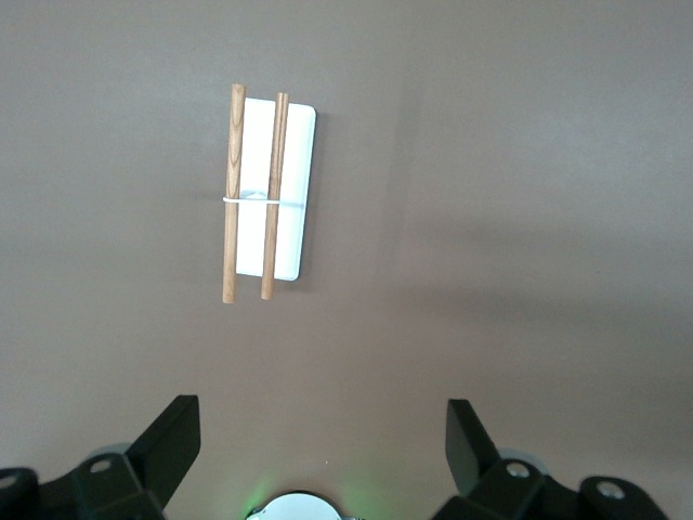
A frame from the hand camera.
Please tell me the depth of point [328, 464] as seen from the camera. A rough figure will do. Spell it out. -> Sixty-six centimetres.
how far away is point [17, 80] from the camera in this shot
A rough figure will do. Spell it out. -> Fifty-five centimetres.
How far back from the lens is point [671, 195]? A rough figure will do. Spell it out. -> Fifty-six centimetres.
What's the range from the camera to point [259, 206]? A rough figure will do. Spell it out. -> Fifty-seven centimetres.
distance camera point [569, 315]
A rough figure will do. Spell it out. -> Sixty centimetres.
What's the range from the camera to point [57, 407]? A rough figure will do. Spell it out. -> Sixty-six centimetres.
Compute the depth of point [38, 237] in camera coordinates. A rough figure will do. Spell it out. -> Sixty centimetres.
